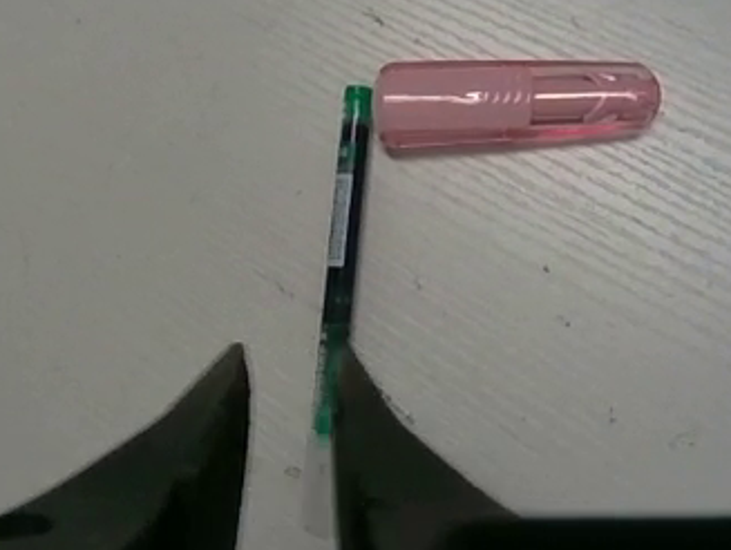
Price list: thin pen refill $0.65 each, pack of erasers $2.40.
Q1. How far into the scene is the surface at (x=575, y=45), counting from the camera? [millimeters] No need to be exact.
A1. The photo places the surface at (x=575, y=45) at a depth of 275mm.

Q2. Please estimate how far the pink highlighter seen at (x=515, y=103) lies from the surface at (x=709, y=81). [millimeters] No need to be exact.
A2. The actual distance between the pink highlighter seen at (x=515, y=103) and the surface at (x=709, y=81) is close to 59mm.

Q3. what is distance of the surface at (x=611, y=499) to the camera
[millimeters] No need to be exact.
A3. From the viewpoint of this photo, the surface at (x=611, y=499) is 264mm away.

Q4. What depth does the camera see the pink highlighter seen at (x=515, y=103) at? [millimeters] No need to be exact.
A4. In camera coordinates, the pink highlighter seen at (x=515, y=103) has a depth of 265mm.

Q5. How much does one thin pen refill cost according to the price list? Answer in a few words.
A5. $0.65 each

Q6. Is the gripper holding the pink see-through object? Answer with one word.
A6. No

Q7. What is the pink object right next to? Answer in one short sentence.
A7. The pink object is next to one end of a thin, dark stick with green ends.

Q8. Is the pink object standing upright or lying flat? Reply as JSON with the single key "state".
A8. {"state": "lying flat"}

